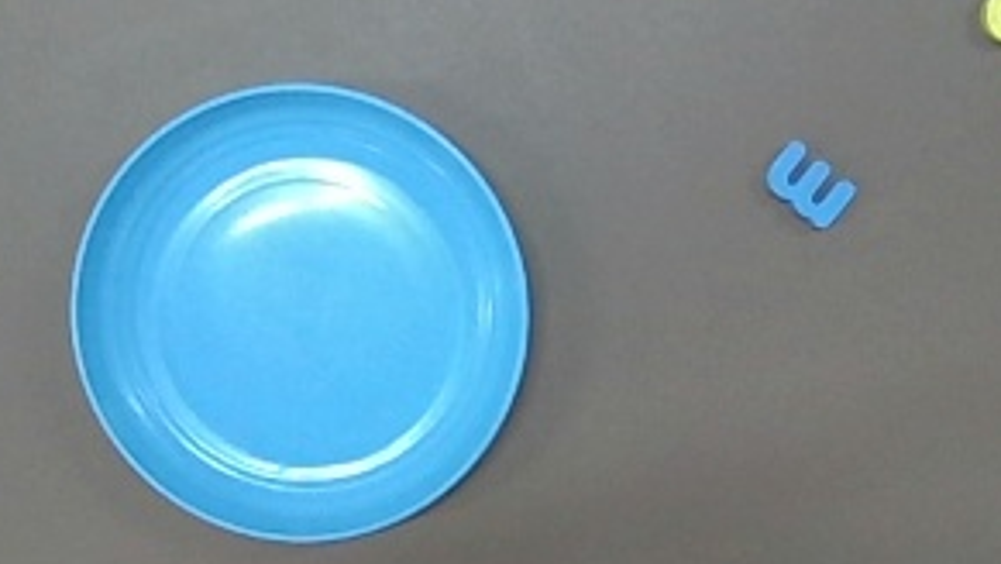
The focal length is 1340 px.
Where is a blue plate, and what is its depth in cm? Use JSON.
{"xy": [300, 276], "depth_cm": 59.0}
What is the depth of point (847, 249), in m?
0.589
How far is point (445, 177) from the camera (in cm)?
57.5
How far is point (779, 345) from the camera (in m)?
0.594
